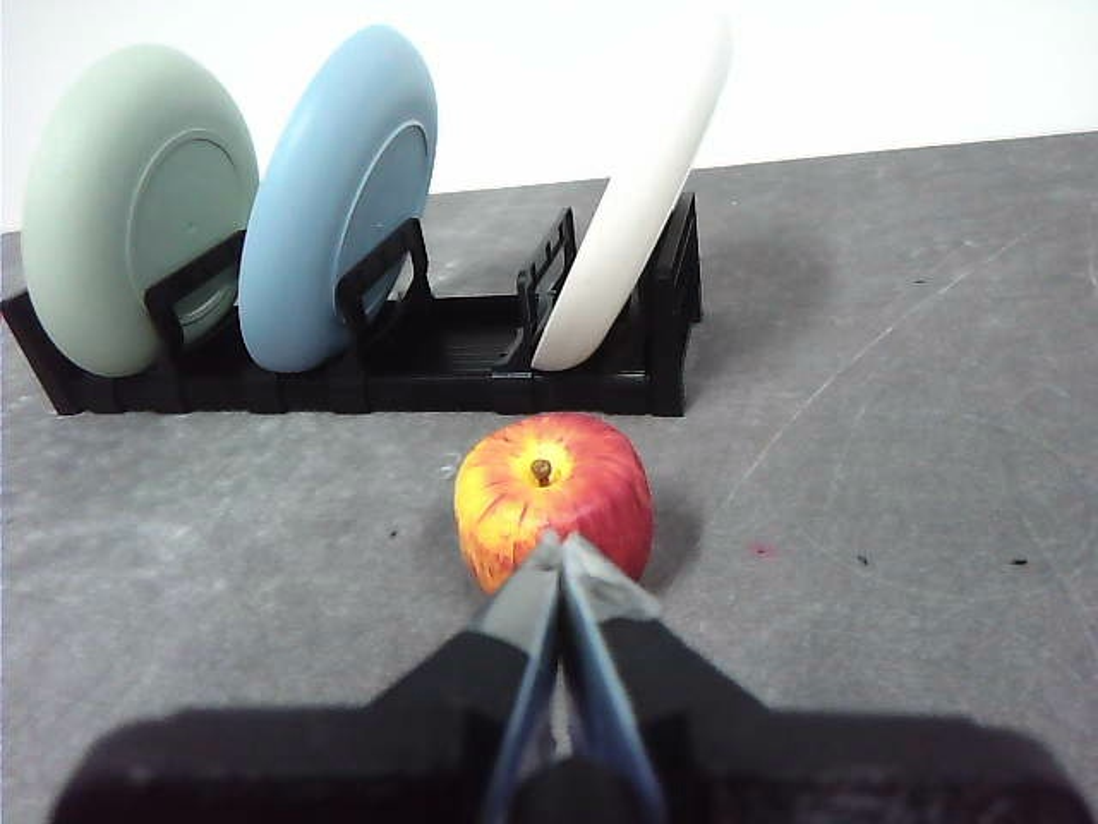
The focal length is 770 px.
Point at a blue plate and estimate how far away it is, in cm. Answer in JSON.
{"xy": [349, 172], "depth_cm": 36.4}
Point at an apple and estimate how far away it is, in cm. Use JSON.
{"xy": [561, 472], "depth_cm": 26.9}
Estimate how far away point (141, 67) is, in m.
0.394
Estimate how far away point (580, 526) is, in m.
0.250
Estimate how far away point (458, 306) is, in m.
0.519
